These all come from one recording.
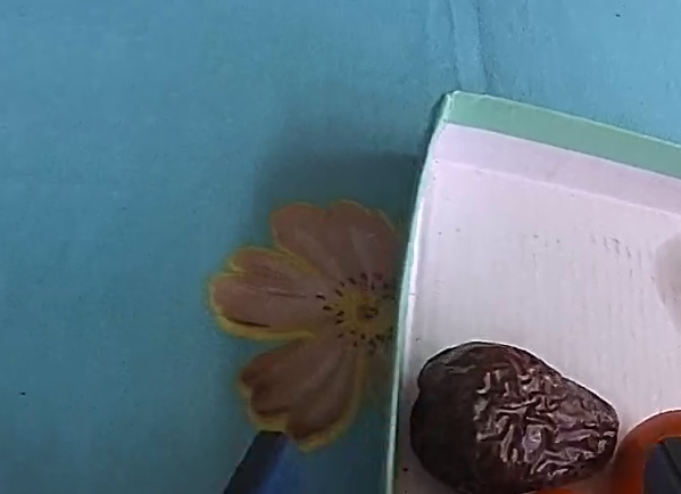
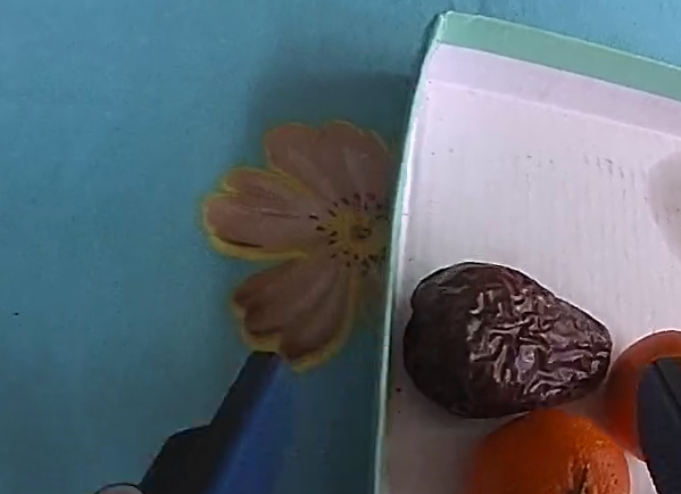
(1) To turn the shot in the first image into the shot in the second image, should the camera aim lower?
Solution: Yes
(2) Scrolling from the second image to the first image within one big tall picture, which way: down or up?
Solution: Up
